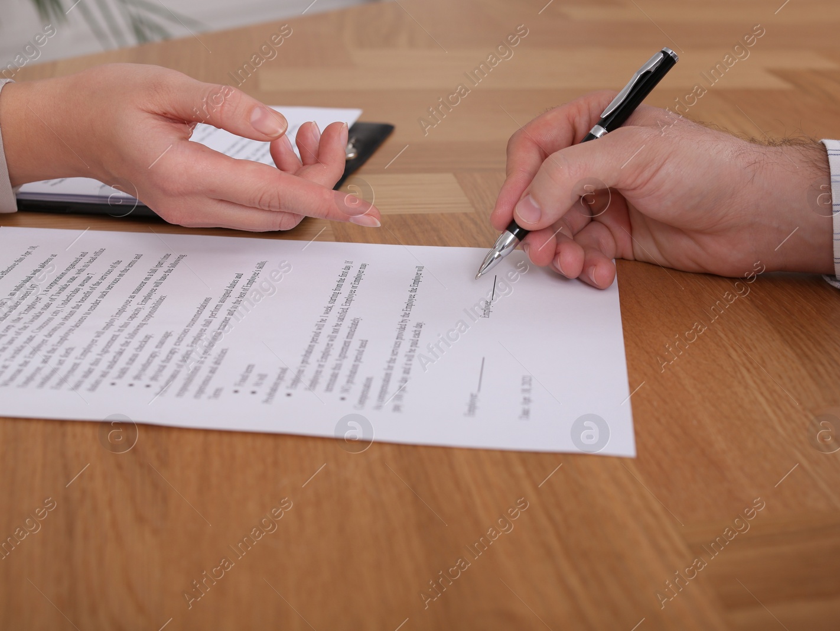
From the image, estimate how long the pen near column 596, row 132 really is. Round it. about 14 cm
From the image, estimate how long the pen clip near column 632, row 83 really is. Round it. about 4 cm
